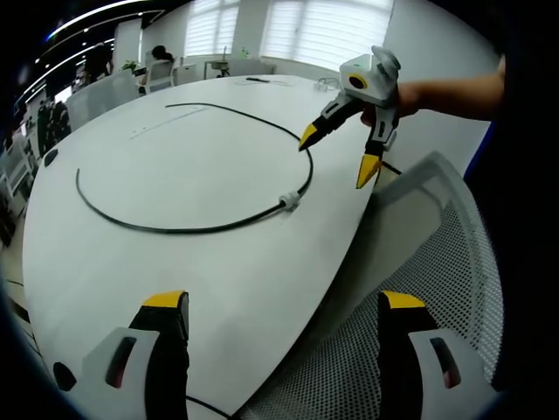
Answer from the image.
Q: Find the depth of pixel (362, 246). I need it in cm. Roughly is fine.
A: Approx. 28 centimetres.
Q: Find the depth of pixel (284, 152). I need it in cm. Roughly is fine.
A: Approx. 39 centimetres.
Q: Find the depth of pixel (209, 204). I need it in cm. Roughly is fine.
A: Approx. 26 centimetres.
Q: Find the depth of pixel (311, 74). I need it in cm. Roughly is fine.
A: Approx. 210 centimetres.
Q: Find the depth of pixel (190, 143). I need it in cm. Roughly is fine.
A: Approx. 37 centimetres.
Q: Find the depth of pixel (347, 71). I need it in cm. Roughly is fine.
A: Approx. 18 centimetres.
